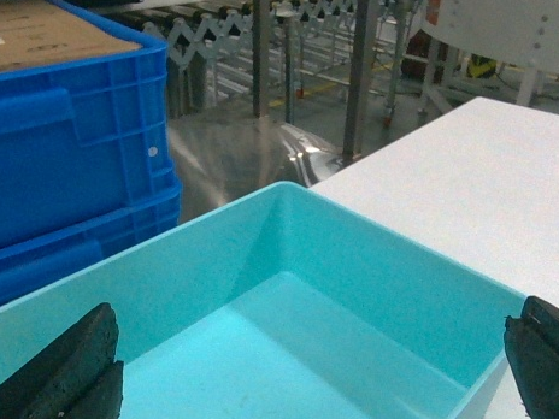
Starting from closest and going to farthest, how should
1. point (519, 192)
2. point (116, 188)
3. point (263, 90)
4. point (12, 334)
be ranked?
point (12, 334), point (116, 188), point (519, 192), point (263, 90)

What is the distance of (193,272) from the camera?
1.328 ft

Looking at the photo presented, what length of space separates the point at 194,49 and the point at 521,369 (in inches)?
63.11

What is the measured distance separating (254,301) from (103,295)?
5.72 inches

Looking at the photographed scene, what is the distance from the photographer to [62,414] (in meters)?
0.078

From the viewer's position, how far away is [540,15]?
5.109 ft

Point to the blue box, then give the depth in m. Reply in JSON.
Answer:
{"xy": [277, 356], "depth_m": 0.396}

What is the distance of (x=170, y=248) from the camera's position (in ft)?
1.245

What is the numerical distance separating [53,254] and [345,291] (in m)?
0.280

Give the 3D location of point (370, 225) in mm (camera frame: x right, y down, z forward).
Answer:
(71, 13, 386)

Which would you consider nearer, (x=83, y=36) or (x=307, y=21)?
(x=83, y=36)

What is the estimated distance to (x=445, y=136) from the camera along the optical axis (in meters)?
0.805

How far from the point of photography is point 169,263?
1.259 feet

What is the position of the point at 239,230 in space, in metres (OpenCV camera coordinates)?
(-0.035, 0.018, 0.426)

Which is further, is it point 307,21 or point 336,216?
point 307,21

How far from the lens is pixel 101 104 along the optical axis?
0.446 meters

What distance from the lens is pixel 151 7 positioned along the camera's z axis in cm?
158.0

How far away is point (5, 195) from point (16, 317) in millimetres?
161
